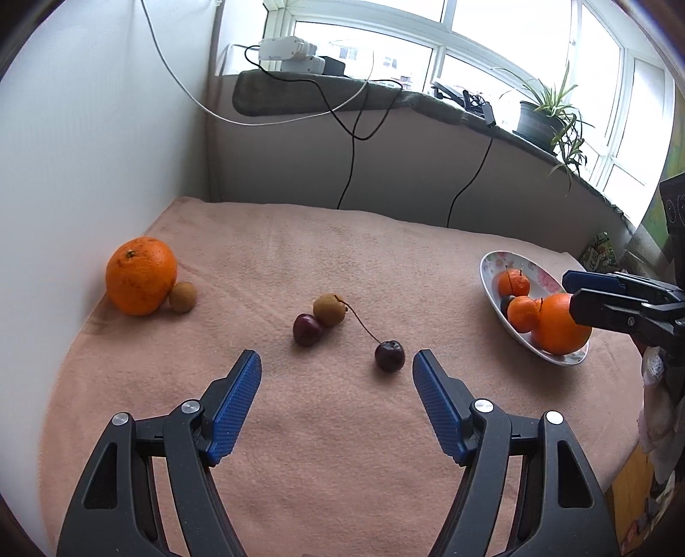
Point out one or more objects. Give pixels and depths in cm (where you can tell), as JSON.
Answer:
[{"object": "white wall", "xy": [86, 150]}, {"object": "potted plant", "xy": [544, 120]}, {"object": "brown longan", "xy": [328, 310], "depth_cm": 20.5}, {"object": "big orange", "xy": [141, 276], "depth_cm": 16.5}, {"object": "stemmed dark cherry", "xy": [389, 355], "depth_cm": 18.3}]

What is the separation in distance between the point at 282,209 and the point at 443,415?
32.1 centimetres

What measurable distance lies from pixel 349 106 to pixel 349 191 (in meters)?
0.161

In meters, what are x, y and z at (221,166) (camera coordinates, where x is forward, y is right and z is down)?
(0.431, -0.220, -0.227)

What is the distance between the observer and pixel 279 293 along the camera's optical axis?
0.232m

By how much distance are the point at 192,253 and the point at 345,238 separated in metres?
0.176

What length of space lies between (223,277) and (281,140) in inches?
11.85

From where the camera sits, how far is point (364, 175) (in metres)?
0.456

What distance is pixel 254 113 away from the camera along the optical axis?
367 millimetres

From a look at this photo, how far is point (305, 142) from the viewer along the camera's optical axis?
41.1 cm

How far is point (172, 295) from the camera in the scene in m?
0.189

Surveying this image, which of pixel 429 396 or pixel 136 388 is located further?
pixel 136 388

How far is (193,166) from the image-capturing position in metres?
0.366

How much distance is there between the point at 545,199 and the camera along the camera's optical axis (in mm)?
505

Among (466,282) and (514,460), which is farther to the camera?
(466,282)

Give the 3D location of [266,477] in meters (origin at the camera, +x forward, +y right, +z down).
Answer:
(0.120, -0.041, 0.112)

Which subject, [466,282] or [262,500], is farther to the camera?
[466,282]

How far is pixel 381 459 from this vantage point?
13.8 centimetres
